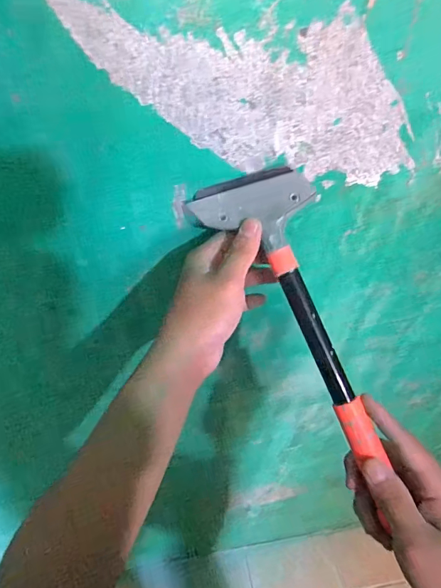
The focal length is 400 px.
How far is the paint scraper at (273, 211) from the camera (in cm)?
33.8
